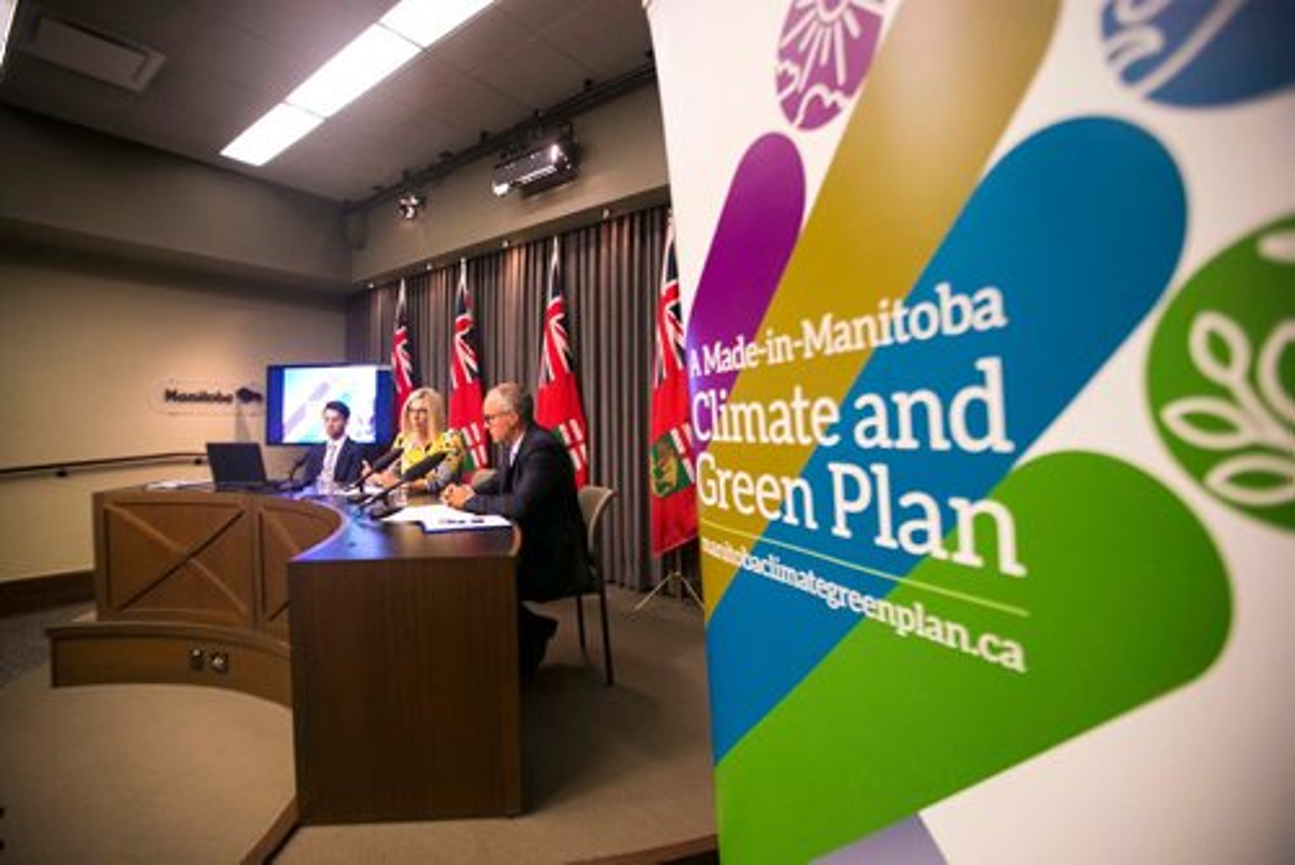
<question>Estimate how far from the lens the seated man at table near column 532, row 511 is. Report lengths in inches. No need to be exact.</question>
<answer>104 inches</answer>
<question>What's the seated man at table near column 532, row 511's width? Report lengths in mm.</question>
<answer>536 millimeters</answer>
